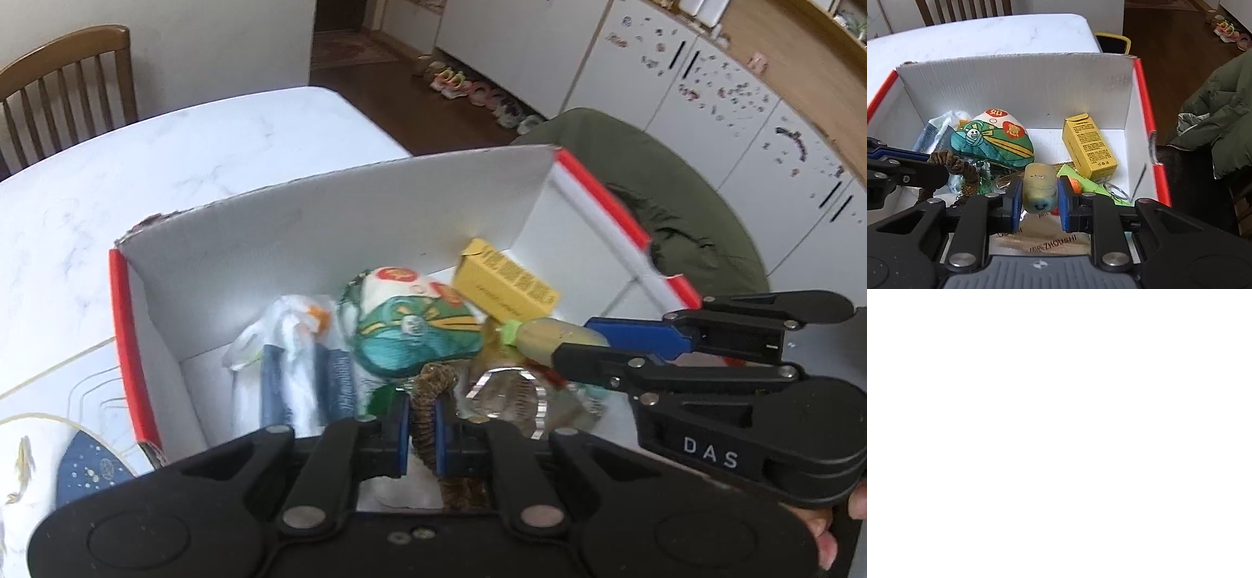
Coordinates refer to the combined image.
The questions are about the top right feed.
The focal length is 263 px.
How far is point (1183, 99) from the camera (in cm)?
135.6
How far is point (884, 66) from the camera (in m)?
0.506
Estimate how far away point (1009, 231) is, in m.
0.088
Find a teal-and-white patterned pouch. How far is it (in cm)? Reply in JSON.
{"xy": [991, 144], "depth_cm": 24.0}
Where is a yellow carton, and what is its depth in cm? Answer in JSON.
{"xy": [1089, 145], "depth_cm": 26.4}
